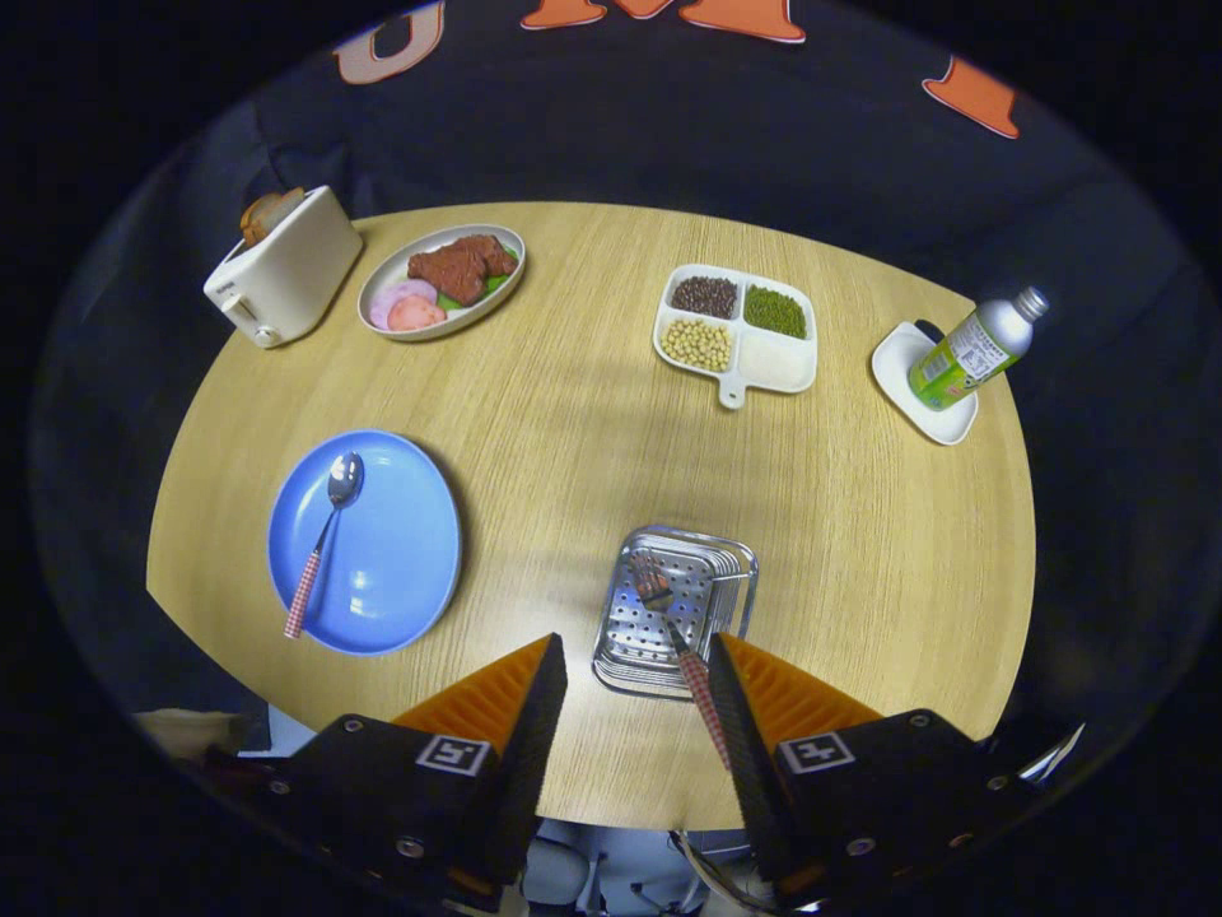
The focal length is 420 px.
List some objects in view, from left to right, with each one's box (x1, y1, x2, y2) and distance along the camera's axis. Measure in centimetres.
- blue plate: [267, 429, 461, 656], 28.0 cm
- spoon with checkered handle: [283, 451, 364, 638], 29.0 cm
- pink tomato slice: [388, 295, 447, 331], 35.0 cm
- metal strainer tray: [592, 526, 757, 700], 27.5 cm
- white divided plate: [652, 264, 817, 410], 33.4 cm
- white divided plate: [871, 322, 979, 446], 34.7 cm

